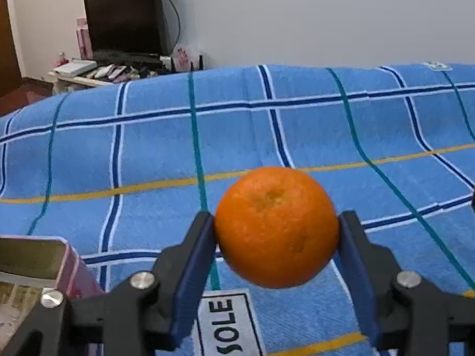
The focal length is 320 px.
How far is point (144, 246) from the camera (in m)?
0.20
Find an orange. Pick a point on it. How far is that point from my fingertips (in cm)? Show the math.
Where the fingertips would meet: pixel (275, 222), depth ≈ 13.1 cm
Orange: pixel (277, 228), depth ≈ 10.0 cm
Forward = object depth - fingertip depth = 10.0 - 13.1 = -3.1 cm
Right of the fingertips ≈ 0.1 cm
Down from the fingertips ≈ -0.6 cm
Straight-line distance = sqrt(forward^2 + right^2 + down^2) = sqrt((-3.1)^2 + 0.1^2 + (-0.6)^2) = 3.2 cm
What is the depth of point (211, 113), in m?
0.31
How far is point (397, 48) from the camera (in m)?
1.19
